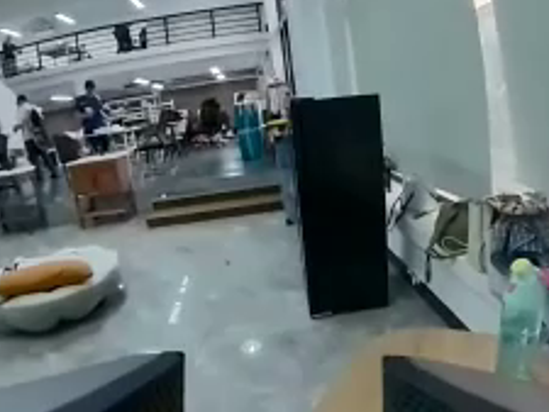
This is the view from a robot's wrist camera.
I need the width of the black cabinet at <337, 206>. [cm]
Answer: Looks like 39.5 cm.
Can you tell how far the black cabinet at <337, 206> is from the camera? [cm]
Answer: About 164.1 cm from the camera.
